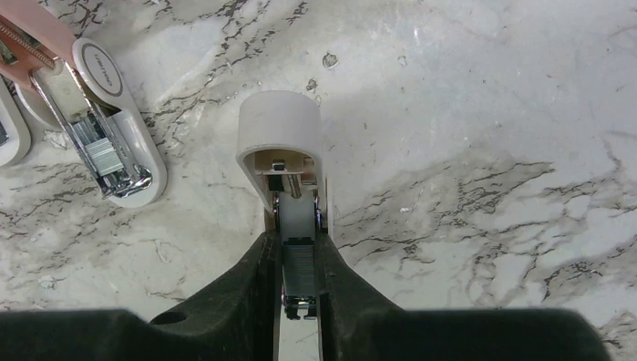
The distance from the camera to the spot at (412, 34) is 15.6 centimetres.
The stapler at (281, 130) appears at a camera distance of 9.9 centimetres.
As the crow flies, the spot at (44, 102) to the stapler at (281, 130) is 11.1 centimetres.
